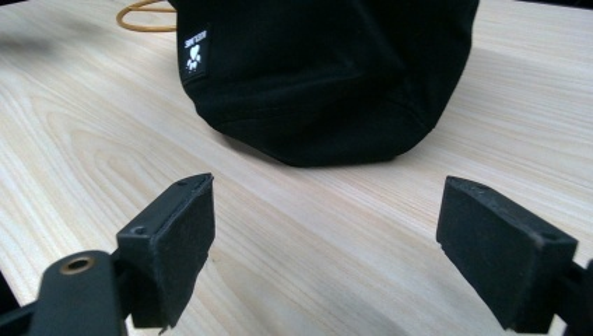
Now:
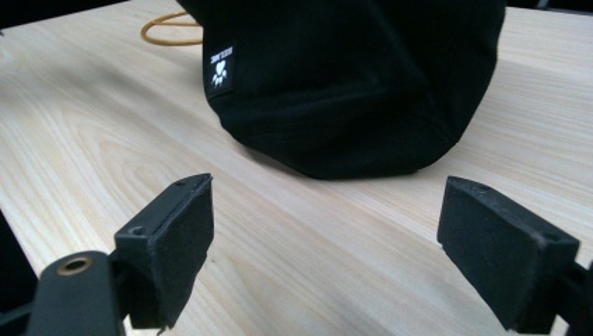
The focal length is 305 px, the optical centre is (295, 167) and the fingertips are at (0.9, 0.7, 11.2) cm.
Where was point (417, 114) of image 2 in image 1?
[394, 99]
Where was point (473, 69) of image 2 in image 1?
[448, 53]
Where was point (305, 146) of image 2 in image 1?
[281, 132]
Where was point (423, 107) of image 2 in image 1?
[399, 92]
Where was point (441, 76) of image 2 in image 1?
[416, 61]
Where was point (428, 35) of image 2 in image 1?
[403, 19]
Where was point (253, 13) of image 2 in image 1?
out of view
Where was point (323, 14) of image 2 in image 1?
out of view
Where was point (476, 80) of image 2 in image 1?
[451, 65]
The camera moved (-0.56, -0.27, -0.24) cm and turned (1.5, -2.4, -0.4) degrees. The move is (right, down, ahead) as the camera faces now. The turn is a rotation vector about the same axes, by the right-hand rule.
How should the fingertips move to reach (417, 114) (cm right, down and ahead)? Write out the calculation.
Match in image 1: (394, 99)
Lens distortion: small
Corrected for the turn = (394, 99) rotated by (-1.5, 2.4, 0.4) degrees = (408, 107)
Shift in x = 408 - 417 = -9 px, too small to triangulate
Depth by eye ~ 16.2 cm
Right of the camera = (x - centre x) * depth / focal length = (417 - 295) * 16.2 / 305 = 6.5 cm
Down from the camera = (y - centre y) * depth / focal length = (114 - 167) * 16.2 / 305 = -2.8 cm
Offset = (right, down, depth) - fingertips = (6.5, -2.8, 16.2) - (0.9, 0.7, 11.2) = (5.6, -3.5, 5.0) cm
Would closing now pinch that exact spot? no
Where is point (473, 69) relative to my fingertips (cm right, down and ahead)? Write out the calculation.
Match in image 1: (448, 53)
Lens distortion: small
Corrected for the turn = (448, 53) rotated by (-1.5, 2.4, 0.4) degrees = (464, 61)
Shift in x = 464 - 473 = -9 px, too small to triangulate
Depth by eye ~ 14.8 cm
Right of the camera = (x - centre x) * depth / focal length = (473 - 295) * 14.8 / 305 = 8.6 cm
Down from the camera = (y - centre y) * depth / focal length = (69 - 167) * 14.8 / 305 = -4.8 cm
Offset = (right, down, depth) - fingertips = (8.6, -4.8, 14.8) - (0.9, 0.7, 11.2) = (7.7, -5.5, 3.6) cm
Would closing now pinch that exact spot? no
